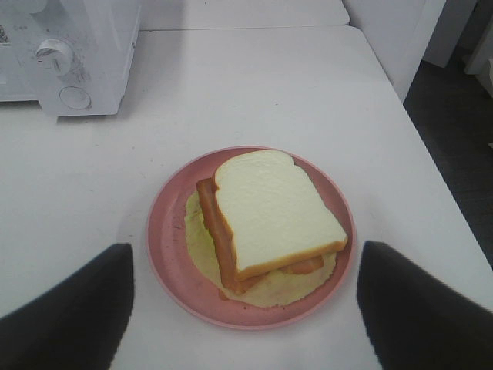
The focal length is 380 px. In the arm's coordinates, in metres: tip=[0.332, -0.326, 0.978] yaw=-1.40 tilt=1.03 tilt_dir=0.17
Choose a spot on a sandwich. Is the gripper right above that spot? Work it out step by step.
Sandwich: pixel (270, 219)
Spot straight below the gripper: below the image
Offset right in the image ~ 0.030 m
Offset up in the image ~ 0.140 m
Image right, in the arm's axes = (cos(yaw), sin(yaw)) = (cos(-1.40), sin(-1.40)) = (0.170, -0.985)
Image up, in the arm's axes = (-sin(yaw), cos(yaw)) = (0.985, 0.170)
Move = offset right * image right + offset up * image up = 0.030 * (0.170, -0.985) + 0.140 * (0.985, 0.170) = (0.143, -0.006) m
Target = tip + move = (0.332, -0.326) + (0.143, -0.006) = (0.475, -0.332) m
Length of the move = sqrt(0.143**2 + (-0.006)**2) = 0.143 m
Lined up (within 0.02 m)? 0.143 >= 0.02, so no
